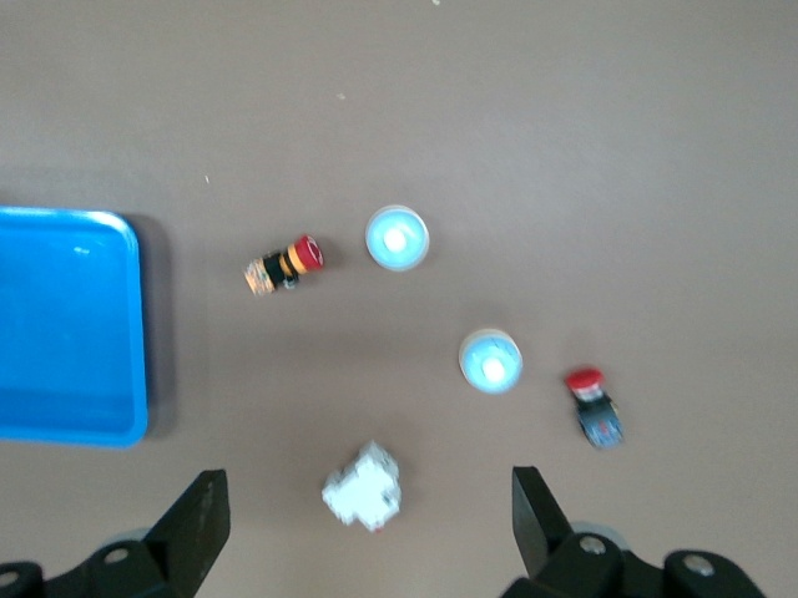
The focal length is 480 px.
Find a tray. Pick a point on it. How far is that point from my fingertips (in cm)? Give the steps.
Where the fingertips would meet: pixel (370, 476), depth ~ 16.4 cm
Tray: pixel (72, 383), depth ~ 56.2 cm
Ahead = object depth - fingertip depth = 56.2 - 16.4 = 39.8 cm
Right of the fingertips ~ -37.6 cm
Down from the fingertips ~ 3.7 cm
Total distance = sqrt(ahead**2 + right**2 + down**2) = sqrt(39.8**2 + (-37.6)**2 + 3.7**2) = 54.9 cm
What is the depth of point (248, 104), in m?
0.492
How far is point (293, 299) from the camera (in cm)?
52.6
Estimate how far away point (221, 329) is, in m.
0.538
